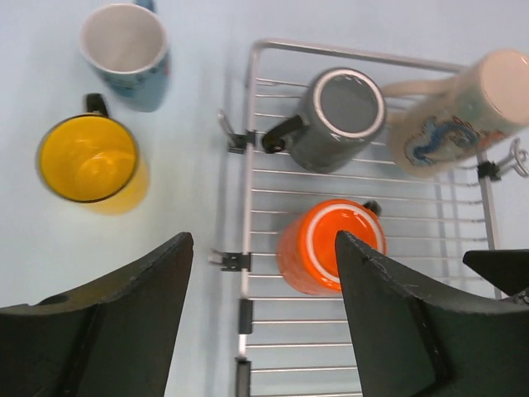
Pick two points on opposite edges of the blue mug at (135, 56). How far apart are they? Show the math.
Real size ≈ 7.5 cm
Edges: (88, 62), (168, 52)
Size in the image = √((168 − 88)² + (62 − 52)²) = 81 px
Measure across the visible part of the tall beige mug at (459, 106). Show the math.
Real size ≈ 8.1 cm
Edges: (451, 78), (475, 154)
Size in the image = √((475 − 451)² + (154 − 78)²) = 80 px
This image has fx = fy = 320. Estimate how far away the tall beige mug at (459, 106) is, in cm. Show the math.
Depth = focal length × real size ÷ size in the image = 320 × 8.1 ÷ 80 = 32.4 cm
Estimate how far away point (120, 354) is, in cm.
7.7
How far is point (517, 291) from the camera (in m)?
0.256
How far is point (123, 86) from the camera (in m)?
0.325
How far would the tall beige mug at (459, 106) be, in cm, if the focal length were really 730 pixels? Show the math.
Depth = focal length × real size ÷ size in the image = 730 × 8.1 ÷ 80 = 73.9 cm
